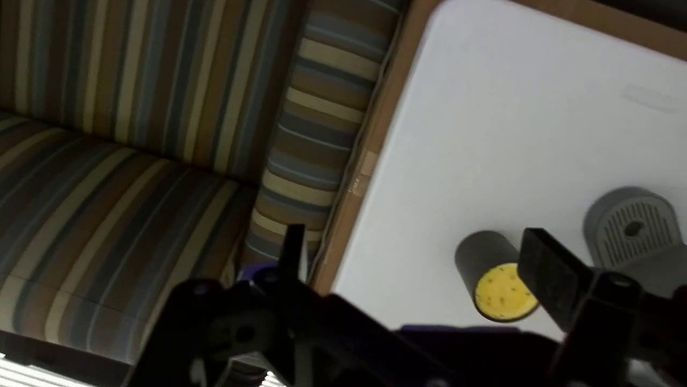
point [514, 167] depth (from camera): 55.6 cm
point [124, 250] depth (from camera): 62.6 cm
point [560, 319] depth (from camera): 13.2 cm
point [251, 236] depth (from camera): 68.0 cm
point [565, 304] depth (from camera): 13.0 cm
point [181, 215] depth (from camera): 69.5 cm
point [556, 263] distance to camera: 13.5 cm
